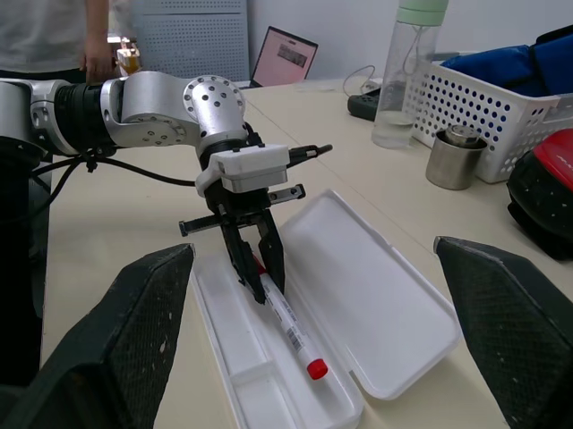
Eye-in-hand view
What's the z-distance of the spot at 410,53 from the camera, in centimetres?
52.8 cm

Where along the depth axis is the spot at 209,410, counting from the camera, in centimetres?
24.8 cm

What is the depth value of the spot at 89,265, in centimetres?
35.5 cm

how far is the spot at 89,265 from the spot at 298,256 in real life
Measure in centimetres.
21.4 cm

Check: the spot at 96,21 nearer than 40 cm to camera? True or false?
false

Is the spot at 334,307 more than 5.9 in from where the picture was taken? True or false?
true

